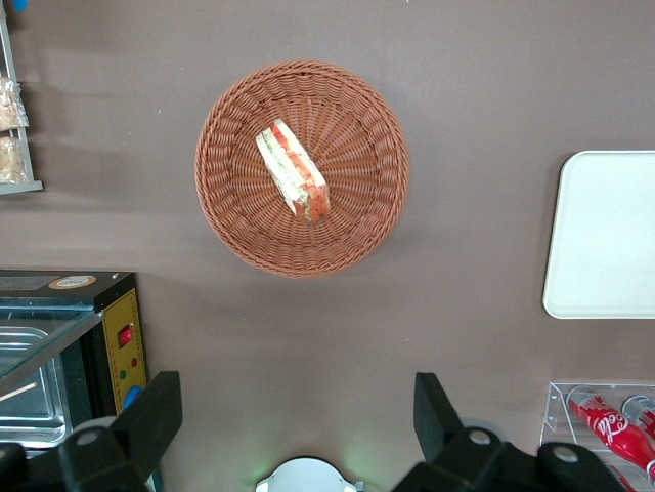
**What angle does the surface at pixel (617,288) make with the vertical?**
89°

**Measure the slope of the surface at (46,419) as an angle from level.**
4°

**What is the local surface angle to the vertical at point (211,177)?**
25°

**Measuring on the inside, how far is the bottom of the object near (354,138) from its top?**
0.05 m

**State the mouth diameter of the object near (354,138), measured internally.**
0.27 m

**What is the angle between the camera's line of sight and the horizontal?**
76°

